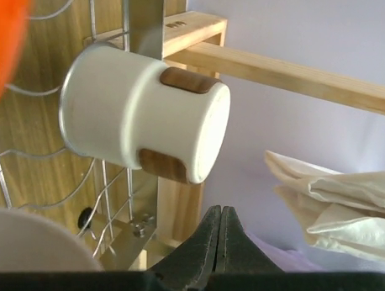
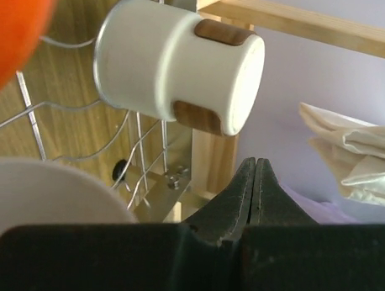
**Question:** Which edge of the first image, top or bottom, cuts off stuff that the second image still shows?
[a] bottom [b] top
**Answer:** a

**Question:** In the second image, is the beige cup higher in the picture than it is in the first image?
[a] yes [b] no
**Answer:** a

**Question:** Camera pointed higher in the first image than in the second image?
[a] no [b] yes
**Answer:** b

